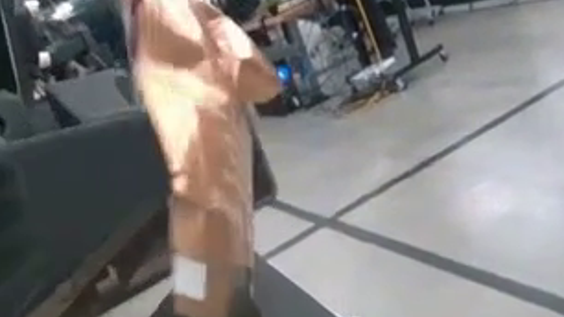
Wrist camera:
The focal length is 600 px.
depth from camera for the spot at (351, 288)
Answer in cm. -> 253.8 cm
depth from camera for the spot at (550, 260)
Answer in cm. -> 231.1 cm
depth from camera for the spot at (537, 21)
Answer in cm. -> 521.9 cm
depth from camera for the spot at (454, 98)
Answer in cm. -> 421.9 cm
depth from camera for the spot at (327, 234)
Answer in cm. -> 305.3 cm
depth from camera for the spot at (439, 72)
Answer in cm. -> 492.6 cm
